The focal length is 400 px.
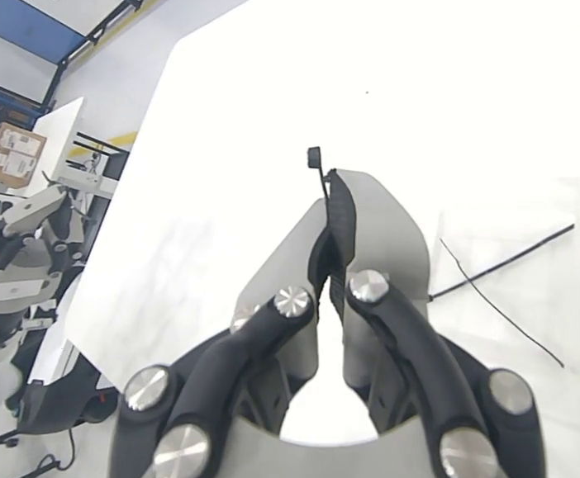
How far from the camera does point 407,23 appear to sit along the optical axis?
31.1 cm

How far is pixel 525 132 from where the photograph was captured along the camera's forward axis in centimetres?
21.9

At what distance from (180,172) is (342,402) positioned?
15.85 inches

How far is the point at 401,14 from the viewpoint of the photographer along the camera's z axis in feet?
1.046

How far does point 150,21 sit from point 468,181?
373.5 cm

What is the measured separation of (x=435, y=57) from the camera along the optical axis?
28.1cm

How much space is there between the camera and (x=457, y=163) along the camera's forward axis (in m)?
0.249

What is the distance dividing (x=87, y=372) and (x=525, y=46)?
6.689 feet

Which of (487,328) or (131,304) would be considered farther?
(131,304)

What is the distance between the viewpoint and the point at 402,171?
0.281 meters

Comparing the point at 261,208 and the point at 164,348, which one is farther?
the point at 164,348

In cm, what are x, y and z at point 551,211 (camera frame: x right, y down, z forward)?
(15.4, -1.6, 19.9)

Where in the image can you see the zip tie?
[314,156]

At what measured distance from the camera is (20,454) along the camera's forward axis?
9.208 feet

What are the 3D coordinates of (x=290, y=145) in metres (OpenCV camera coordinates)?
(0.006, -0.100, 0.390)

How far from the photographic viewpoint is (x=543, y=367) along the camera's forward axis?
187 mm

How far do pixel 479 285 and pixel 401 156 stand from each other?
118mm

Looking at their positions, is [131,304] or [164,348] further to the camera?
[131,304]
